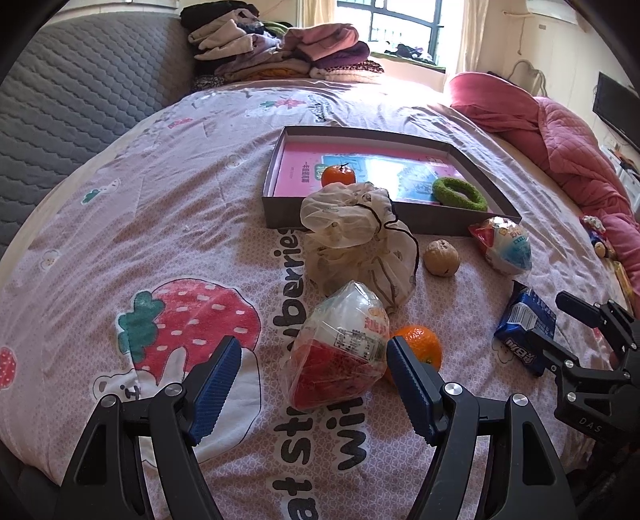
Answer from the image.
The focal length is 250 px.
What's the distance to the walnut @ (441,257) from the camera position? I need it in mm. That's 178 mm.
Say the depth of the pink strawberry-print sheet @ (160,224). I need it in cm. The pink strawberry-print sheet @ (160,224) sits about 22.6 cm away.
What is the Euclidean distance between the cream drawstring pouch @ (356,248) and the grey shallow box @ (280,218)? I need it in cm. Best guess: 9.4 cm.
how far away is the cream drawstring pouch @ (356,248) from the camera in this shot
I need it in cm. The depth is 15.7 cm.
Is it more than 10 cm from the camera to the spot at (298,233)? yes
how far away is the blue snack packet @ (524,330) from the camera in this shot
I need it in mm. Somewhere near 138 mm.
